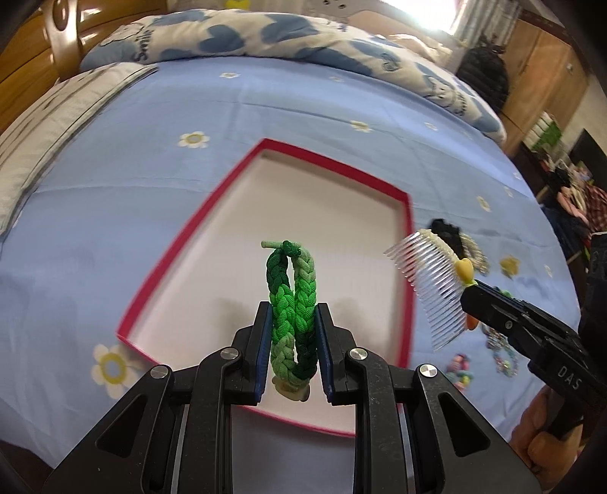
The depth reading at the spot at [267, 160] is 0.30 m.
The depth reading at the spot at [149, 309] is 0.16 m.
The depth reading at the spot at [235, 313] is 0.18 m.
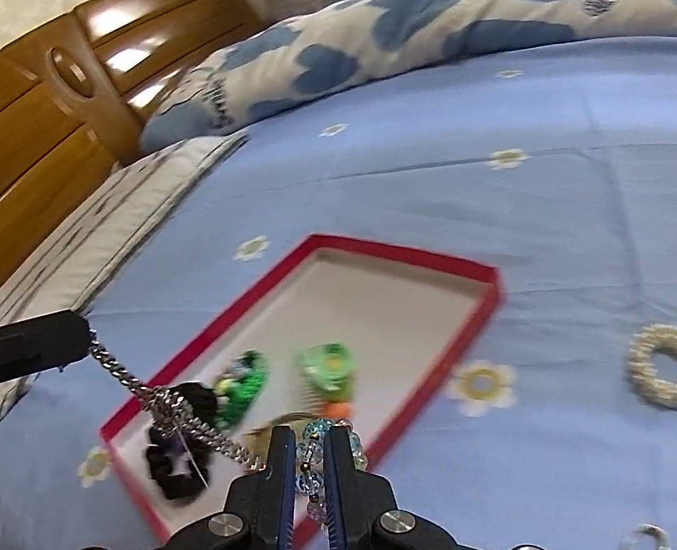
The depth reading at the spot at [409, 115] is 0.66 m.
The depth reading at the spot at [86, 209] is 0.87 m.
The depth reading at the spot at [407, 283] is 0.37 m.
